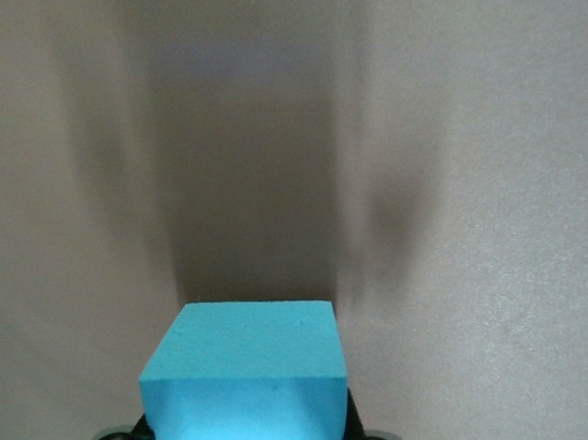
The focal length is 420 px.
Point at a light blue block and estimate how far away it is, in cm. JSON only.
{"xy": [244, 378], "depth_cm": 11.4}
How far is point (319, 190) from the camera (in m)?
0.158
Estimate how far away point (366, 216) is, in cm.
15.7
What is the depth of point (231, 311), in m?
0.156
